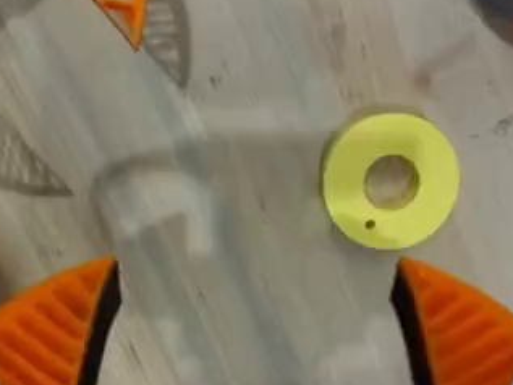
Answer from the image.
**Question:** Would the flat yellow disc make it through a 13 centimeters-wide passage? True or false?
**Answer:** True

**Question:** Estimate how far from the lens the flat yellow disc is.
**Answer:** Approximately 39.7 centimeters.

